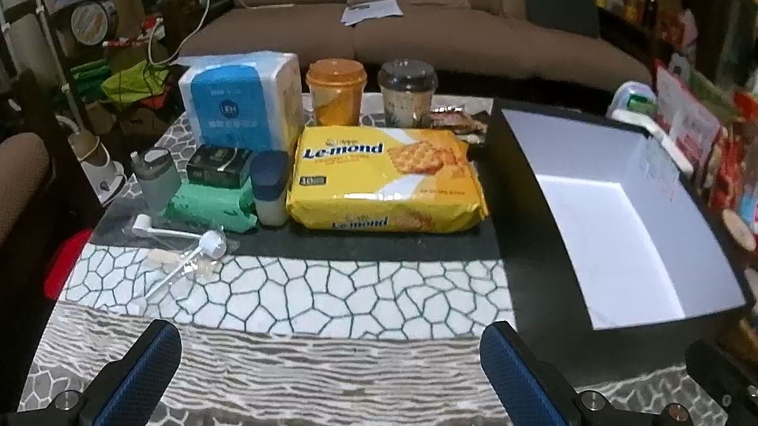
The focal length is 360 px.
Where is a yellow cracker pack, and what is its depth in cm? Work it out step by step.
Pixel: (355, 177)
Edge pixels: (293, 176), (478, 181)
Apparent span = sqrt((478 - 293)**2 + (181 - 176)**2) = 185 px
Real span ~ 21.2 cm
Depth = focal length * real span / apparent span = 360 * 21.2 / 185 = 41.3 cm
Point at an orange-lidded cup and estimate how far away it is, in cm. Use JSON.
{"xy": [336, 82], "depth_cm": 43.1}
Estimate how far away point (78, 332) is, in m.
0.327
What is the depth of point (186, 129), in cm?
61.7
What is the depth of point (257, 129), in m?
0.420
